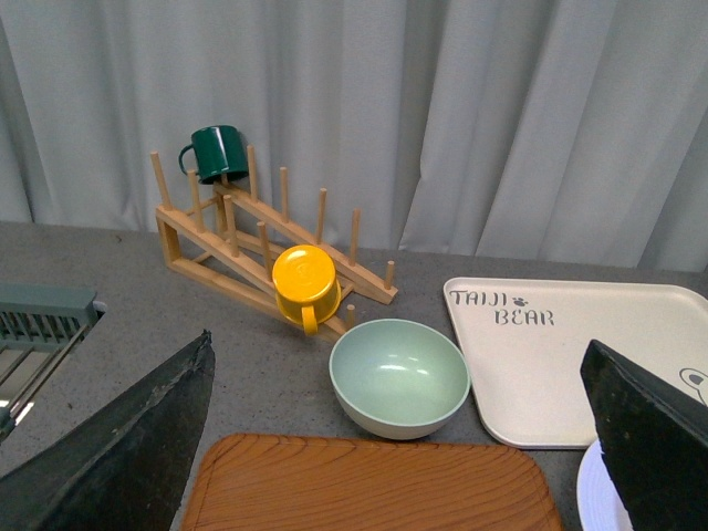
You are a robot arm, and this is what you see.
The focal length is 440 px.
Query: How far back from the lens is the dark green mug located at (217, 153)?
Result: About 61.2 cm
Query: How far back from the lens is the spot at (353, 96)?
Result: About 58.1 cm
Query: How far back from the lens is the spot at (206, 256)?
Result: About 65.2 cm
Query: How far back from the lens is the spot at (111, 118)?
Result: About 64.0 cm
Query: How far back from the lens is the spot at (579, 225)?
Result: About 68.6 cm
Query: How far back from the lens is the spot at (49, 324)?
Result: About 56.6 cm
